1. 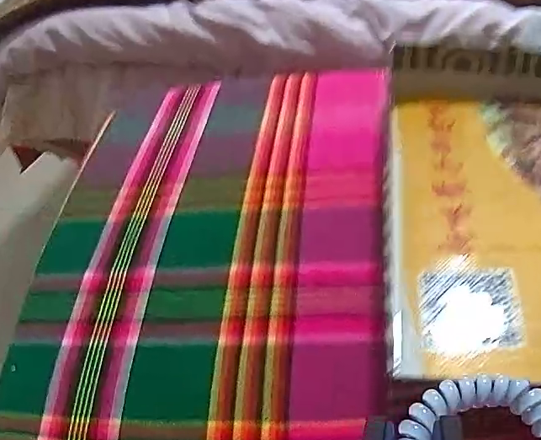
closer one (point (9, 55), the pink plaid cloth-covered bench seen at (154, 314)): the pink plaid cloth-covered bench seen at (154, 314)
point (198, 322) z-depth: 0.213 metres
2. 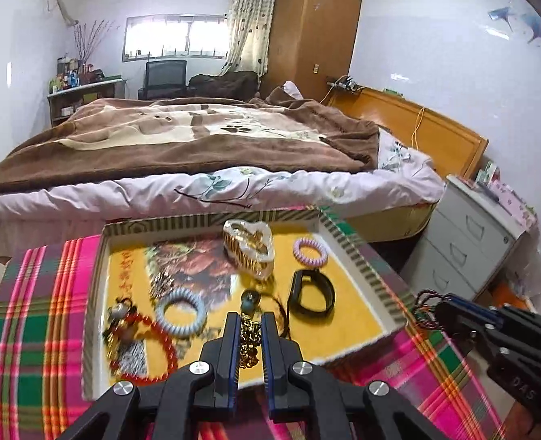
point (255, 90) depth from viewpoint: 2.362 metres
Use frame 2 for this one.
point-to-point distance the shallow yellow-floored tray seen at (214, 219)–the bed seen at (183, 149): 0.509 metres
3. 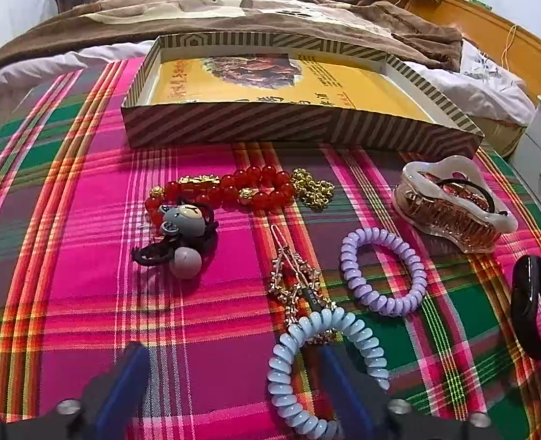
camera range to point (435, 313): 0.142 metres
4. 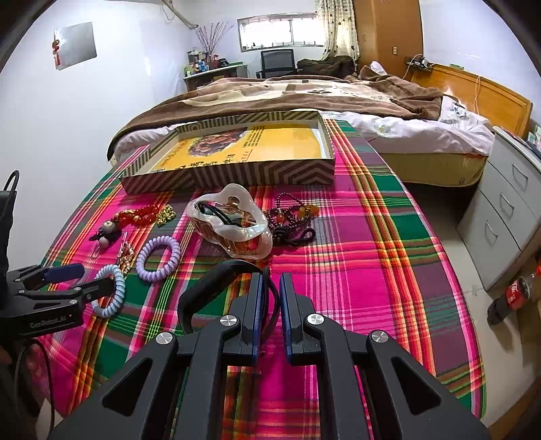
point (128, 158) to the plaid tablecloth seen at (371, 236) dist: 0.564 metres
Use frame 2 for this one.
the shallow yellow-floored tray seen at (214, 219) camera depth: 0.339 metres
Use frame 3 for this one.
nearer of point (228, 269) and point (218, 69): point (228, 269)
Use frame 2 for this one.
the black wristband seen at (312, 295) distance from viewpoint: 0.285 metres
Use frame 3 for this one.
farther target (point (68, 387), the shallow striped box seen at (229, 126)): the shallow striped box seen at (229, 126)
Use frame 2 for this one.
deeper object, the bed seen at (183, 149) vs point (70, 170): the bed seen at (183, 149)
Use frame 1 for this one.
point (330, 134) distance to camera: 0.297 metres
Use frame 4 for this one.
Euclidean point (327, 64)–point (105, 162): 2.490 metres
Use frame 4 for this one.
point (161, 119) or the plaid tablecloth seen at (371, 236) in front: the plaid tablecloth seen at (371, 236)
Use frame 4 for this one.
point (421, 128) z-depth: 0.553 metres
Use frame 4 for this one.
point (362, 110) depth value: 0.677 metres
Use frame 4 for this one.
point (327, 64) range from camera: 1.826 metres
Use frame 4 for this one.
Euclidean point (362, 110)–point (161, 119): 0.853 metres
